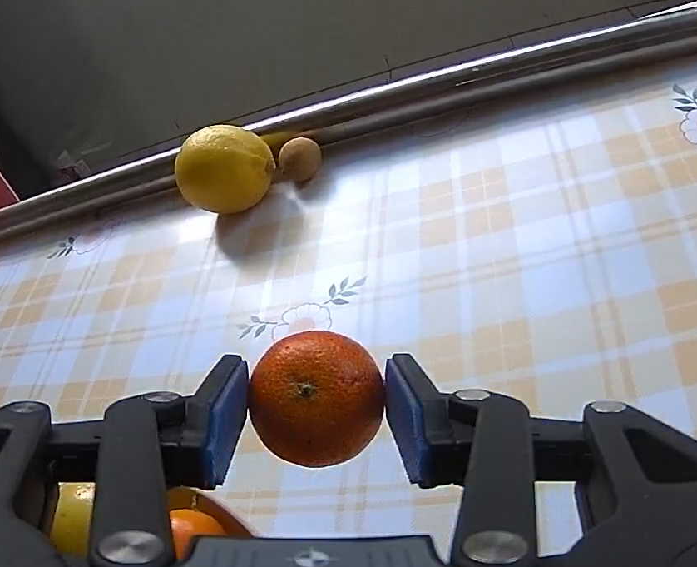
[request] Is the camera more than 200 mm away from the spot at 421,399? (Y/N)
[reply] N
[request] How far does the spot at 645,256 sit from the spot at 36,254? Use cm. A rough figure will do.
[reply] Just about 44 cm.
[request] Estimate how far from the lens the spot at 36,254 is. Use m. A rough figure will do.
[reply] About 0.46 m from the camera.
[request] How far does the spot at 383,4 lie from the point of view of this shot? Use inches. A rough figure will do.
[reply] About 52 in from the camera.
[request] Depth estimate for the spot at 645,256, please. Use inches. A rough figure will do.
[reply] Its depth is about 10 in.
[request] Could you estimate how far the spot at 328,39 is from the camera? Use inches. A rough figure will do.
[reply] That's 55 in.
